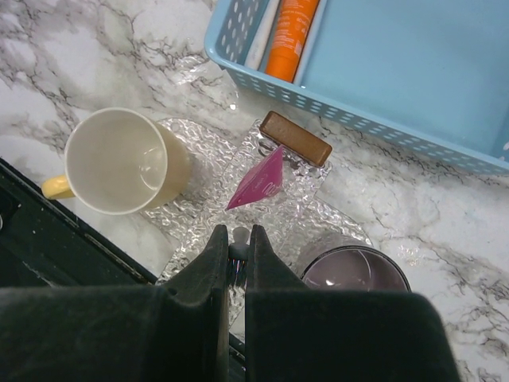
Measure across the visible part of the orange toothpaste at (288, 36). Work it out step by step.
Actual size ~ 3.0 cm
Edge pixels: (275, 32), (305, 41)
Apparent size = sqrt((305 - 275)**2 + (41 - 32)**2) = 31 px
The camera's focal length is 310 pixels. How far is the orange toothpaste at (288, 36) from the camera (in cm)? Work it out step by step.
Depth = focal length * actual size / apparent size = 310 * 3.0 / 31 = 30.0 cm
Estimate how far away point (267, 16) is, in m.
0.319
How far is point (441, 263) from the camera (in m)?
0.317
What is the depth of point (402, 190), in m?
0.319
